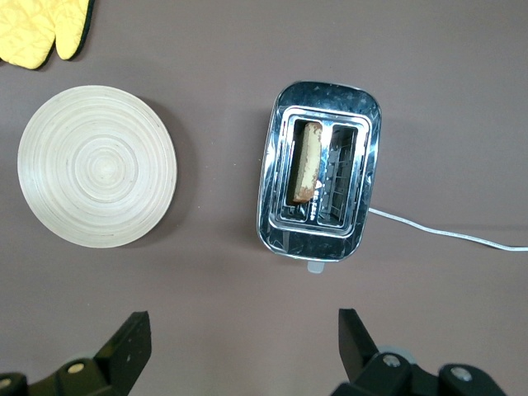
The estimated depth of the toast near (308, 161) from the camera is 40.0cm.
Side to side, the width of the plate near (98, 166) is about 30.1cm.
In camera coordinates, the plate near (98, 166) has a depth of 61.7cm.
